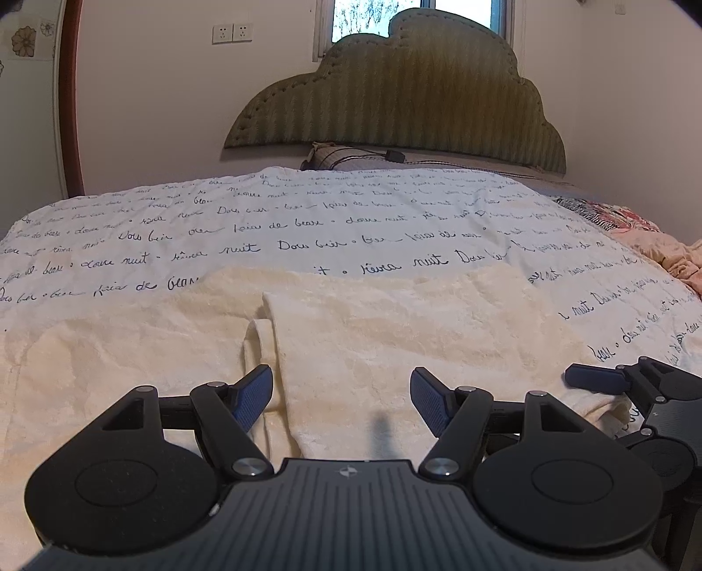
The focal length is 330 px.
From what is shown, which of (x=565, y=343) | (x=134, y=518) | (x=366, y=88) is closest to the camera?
(x=134, y=518)

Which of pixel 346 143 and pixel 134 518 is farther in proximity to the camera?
pixel 346 143

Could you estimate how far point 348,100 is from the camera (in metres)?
1.309

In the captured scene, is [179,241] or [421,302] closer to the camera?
[421,302]

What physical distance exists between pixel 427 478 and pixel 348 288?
20.9 centimetres

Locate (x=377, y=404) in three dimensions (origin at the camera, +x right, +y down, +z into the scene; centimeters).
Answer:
(1.6, 6.1, 18.2)

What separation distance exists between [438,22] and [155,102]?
140.7cm

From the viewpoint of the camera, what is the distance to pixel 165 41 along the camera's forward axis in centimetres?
92.8

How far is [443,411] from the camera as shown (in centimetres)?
9.9

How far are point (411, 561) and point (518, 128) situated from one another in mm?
2181

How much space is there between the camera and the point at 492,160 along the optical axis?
67.34 inches

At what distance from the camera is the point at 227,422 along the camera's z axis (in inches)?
3.04

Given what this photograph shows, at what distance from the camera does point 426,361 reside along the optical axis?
0.213 m

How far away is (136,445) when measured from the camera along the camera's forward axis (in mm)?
60

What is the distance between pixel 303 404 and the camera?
17.8 cm

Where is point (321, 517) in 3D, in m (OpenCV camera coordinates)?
(-0.005, 0.039, 0.049)

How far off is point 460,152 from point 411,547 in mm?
1881

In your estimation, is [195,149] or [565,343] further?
[195,149]

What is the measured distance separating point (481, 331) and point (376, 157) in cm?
108.5

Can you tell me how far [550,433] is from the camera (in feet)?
0.222

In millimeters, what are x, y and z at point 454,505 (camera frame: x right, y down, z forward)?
(20, 39, 51)

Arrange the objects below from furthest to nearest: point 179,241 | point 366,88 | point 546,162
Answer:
point 546,162
point 366,88
point 179,241

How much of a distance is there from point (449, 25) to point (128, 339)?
73.50 inches
